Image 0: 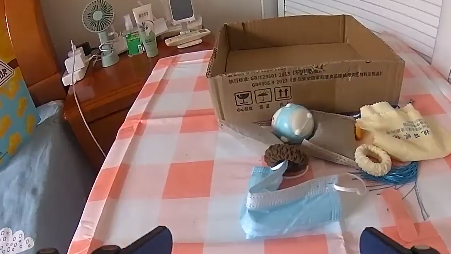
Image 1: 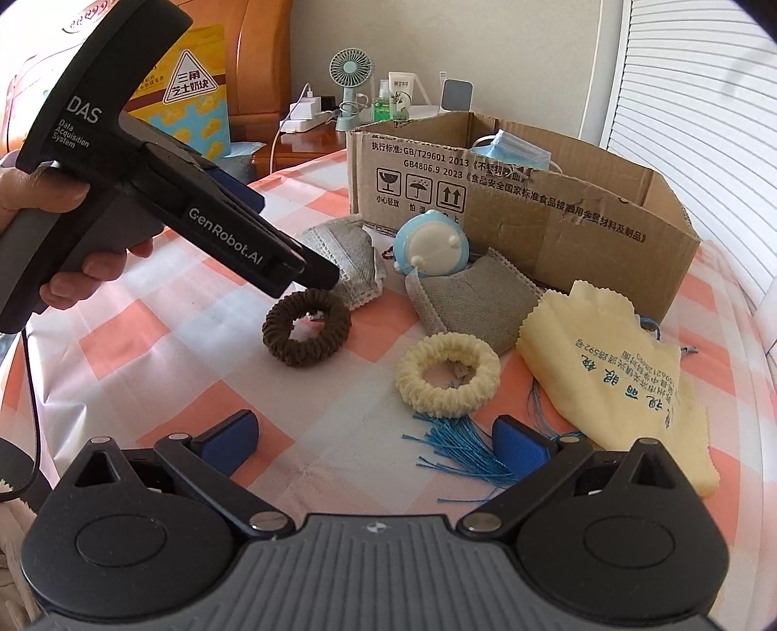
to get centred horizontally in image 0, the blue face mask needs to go left.
